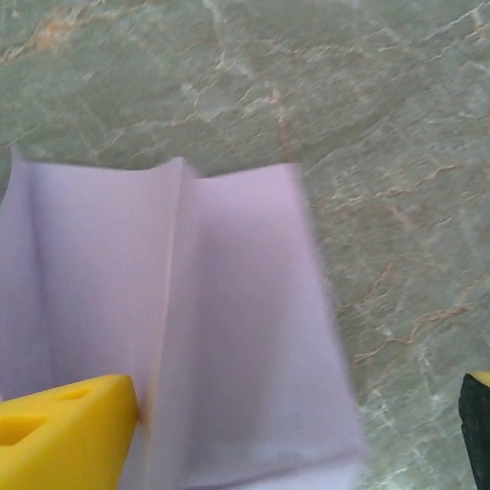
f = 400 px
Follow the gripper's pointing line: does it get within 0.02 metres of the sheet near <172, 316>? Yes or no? no
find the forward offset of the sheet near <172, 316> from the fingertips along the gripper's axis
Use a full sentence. Counting only the direction the gripper points, the sheet near <172, 316> is ahead of the jaw tips by 1.7 inches.
